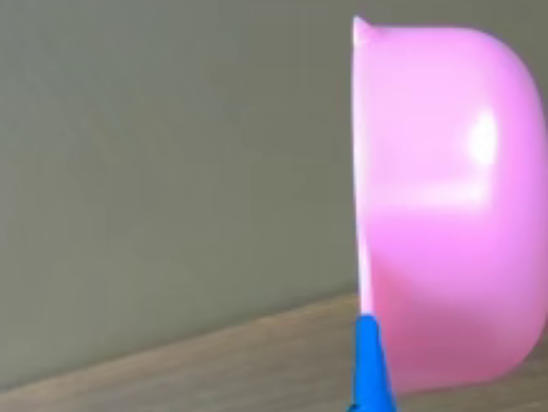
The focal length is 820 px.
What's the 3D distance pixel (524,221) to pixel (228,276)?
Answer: I'd say 50.8 cm.
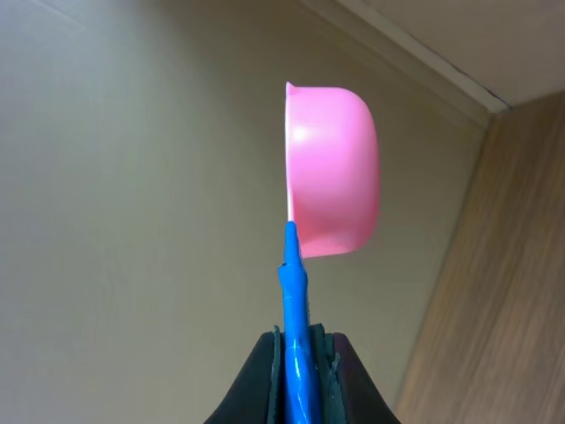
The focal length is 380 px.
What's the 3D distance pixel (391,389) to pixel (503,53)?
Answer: I'd say 53.5 cm.
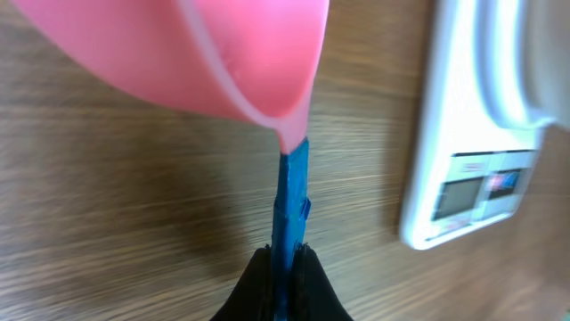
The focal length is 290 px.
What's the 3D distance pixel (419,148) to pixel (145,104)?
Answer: I'd say 14.3 cm.
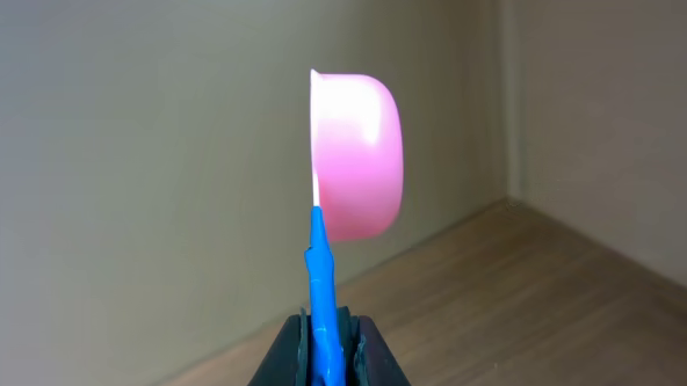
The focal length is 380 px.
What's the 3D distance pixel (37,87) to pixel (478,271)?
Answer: I'd say 63.7 cm.
